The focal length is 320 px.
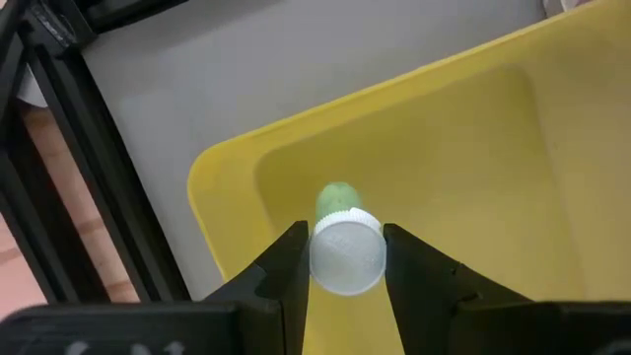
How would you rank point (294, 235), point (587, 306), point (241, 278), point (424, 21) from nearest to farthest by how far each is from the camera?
point (587, 306) → point (241, 278) → point (294, 235) → point (424, 21)

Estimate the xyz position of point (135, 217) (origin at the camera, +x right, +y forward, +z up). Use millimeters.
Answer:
(-112, 194, -23)

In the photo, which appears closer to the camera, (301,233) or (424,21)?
(301,233)

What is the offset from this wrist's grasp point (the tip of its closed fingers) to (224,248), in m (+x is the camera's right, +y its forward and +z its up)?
(-0.053, 0.035, -0.012)

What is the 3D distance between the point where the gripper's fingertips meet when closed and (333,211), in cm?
1.2

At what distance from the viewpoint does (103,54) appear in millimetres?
187

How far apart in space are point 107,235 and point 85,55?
110 mm

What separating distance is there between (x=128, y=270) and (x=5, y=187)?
8.4cm

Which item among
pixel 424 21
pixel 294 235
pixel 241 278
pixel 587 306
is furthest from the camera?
pixel 424 21

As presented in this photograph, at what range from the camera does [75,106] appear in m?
0.183

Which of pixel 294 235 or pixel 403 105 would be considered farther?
pixel 403 105

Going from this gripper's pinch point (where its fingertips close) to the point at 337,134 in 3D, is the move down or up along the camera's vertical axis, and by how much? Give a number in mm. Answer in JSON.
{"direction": "up", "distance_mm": 46}

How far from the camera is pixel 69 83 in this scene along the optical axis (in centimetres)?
17.9

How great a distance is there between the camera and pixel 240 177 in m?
0.192

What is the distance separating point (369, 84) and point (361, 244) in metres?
0.115

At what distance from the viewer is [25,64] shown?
173 millimetres

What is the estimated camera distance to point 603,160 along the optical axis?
18.4cm

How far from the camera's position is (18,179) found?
0.607 ft

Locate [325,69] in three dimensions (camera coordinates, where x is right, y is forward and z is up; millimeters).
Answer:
(4, 184, 64)

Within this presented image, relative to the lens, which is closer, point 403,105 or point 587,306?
point 587,306

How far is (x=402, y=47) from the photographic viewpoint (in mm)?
180

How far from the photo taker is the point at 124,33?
185 mm

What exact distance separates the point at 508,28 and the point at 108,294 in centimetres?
29.5

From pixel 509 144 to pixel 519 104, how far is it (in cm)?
2.3

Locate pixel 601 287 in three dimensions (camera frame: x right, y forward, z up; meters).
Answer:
(0.176, 0.196, -0.066)

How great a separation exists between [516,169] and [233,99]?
0.172 meters

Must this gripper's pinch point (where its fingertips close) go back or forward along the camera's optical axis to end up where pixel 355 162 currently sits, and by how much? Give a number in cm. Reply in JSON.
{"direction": "forward", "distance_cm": 8.0}
